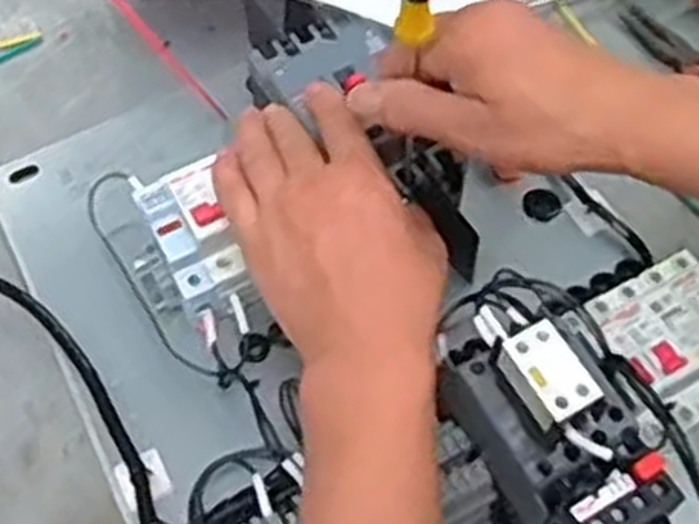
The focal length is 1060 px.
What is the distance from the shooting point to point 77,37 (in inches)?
28.20

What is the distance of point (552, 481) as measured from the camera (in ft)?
1.54

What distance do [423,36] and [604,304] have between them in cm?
17.1

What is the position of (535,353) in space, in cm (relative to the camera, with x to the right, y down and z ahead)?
(7.7, 3.6, 45.4)

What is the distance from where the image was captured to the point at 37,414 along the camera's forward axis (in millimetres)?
579

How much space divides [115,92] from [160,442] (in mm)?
250

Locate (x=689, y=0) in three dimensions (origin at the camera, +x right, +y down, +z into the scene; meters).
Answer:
(0.232, -0.181, 0.721)

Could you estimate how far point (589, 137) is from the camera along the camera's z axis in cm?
47.8

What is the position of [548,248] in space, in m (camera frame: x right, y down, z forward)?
(0.115, -0.010, 0.631)

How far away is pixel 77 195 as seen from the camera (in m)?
0.64

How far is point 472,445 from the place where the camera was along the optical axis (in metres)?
0.52

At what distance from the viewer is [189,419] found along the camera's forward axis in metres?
0.57

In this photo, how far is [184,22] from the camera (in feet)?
2.40

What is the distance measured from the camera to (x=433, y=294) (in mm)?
501
